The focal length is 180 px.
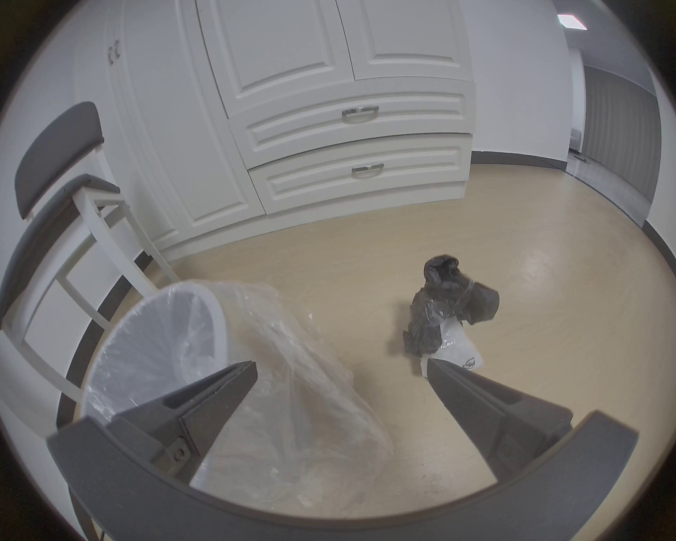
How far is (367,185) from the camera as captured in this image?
61.6 centimetres

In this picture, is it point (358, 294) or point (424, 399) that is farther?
point (358, 294)

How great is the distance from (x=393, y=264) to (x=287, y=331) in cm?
37.5

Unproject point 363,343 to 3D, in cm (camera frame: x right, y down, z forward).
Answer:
(4.7, 13.3, 32.6)

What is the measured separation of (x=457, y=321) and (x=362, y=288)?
22.8cm

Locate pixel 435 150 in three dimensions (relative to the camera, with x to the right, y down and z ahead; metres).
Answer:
(0.334, -0.411, 0.524)

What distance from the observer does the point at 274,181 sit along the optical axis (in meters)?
0.589

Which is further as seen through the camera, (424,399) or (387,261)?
(387,261)

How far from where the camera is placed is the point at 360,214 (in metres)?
0.695

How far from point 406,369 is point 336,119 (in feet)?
2.131

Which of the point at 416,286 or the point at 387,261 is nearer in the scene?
the point at 416,286

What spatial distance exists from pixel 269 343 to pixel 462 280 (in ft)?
0.698

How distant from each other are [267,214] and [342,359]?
0.597 meters

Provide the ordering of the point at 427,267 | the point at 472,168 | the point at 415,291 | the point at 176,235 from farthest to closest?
the point at 472,168
the point at 176,235
the point at 415,291
the point at 427,267

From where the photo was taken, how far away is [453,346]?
0.221m

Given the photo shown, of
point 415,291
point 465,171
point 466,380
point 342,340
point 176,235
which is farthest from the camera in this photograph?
point 176,235

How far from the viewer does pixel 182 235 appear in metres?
0.694

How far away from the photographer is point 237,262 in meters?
0.626

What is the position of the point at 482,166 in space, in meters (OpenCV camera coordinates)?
(0.976, -0.702, 0.953)

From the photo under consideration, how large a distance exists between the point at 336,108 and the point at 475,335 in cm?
66.2

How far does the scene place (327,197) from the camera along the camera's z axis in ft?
2.116

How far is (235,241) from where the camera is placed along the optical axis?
2.487ft

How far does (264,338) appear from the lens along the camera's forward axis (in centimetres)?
12.3
